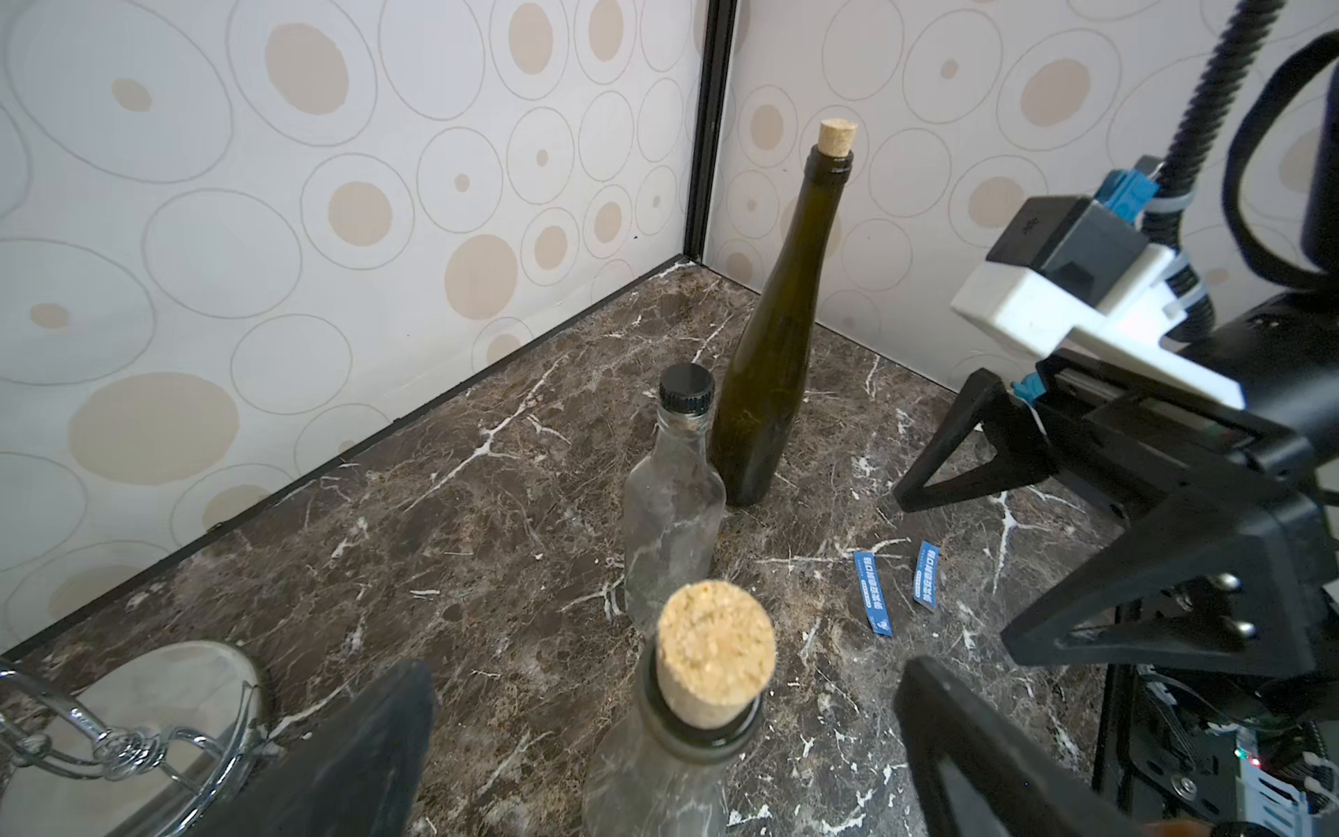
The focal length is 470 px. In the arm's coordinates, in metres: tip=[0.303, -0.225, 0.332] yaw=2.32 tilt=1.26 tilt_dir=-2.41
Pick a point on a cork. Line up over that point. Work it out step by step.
Cork: at (713, 632)
Spot straight below the gripper: (664, 681)
Offset right in the image ~ 0.009 m
Offset up in the image ~ 0.004 m
Image right, in the arm's axes = (cos(yaw), sin(yaw)) = (cos(2.32), sin(2.32)) = (-0.681, 0.732)
Image up, in the arm's axes = (-sin(yaw), cos(yaw)) = (-0.732, -0.681)
Move = offset right * image right + offset up * image up = 0.009 * (-0.681, 0.732) + 0.004 * (-0.732, -0.681) = (-0.009, 0.004) m
Goal = tip + move = (0.303, -0.225) + (-0.009, 0.004) = (0.294, -0.221) m
Distance to move = sqrt((-0.009)**2 + 0.004**2) = 0.010 m
Lined up before the move (within 0.02 m)? 0.010 < 0.02, so yes
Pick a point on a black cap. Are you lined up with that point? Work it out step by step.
Black cap: at (685, 381)
Spot straight below the gripper: (664, 681)
Offset right in the image ~ 0.014 m
Offset up in the image ~ 0.148 m
Image right, in the arm's axes = (cos(yaw), sin(yaw)) = (cos(2.32), sin(2.32)) = (-0.681, 0.732)
Image up, in the arm's axes = (-sin(yaw), cos(yaw)) = (-0.732, -0.681)
Move = offset right * image right + offset up * image up = 0.014 * (-0.681, 0.732) + 0.148 * (-0.732, -0.681) = (-0.118, -0.091) m
Goal = tip + move = (0.303, -0.225) + (-0.118, -0.091) = (0.185, -0.316) m
Distance to move = sqrt((-0.118)**2 + (-0.091)**2) = 0.149 m
Lined up (within 0.02 m)? 0.149 >= 0.02, so no
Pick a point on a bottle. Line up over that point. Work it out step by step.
Bottle: at (671, 489)
Spot straight below the gripper: (664, 681)
Offset right in the image ~ 0.011 m
Offset up in the image ~ 0.136 m
Image right, in the arm's axes = (cos(yaw), sin(yaw)) = (cos(2.32), sin(2.32)) = (-0.681, 0.732)
Image up, in the arm's axes = (-sin(yaw), cos(yaw)) = (-0.732, -0.681)
Move = offset right * image right + offset up * image up = 0.011 * (-0.681, 0.732) + 0.136 * (-0.732, -0.681) = (-0.107, -0.085) m
Goal = tip + move = (0.303, -0.225) + (-0.107, -0.085) = (0.196, -0.310) m
Distance to move = sqrt((-0.107)**2 + (-0.085)**2) = 0.137 m
Lined up before the move (within 0.02 m)? 0.137 >= 0.02, so no
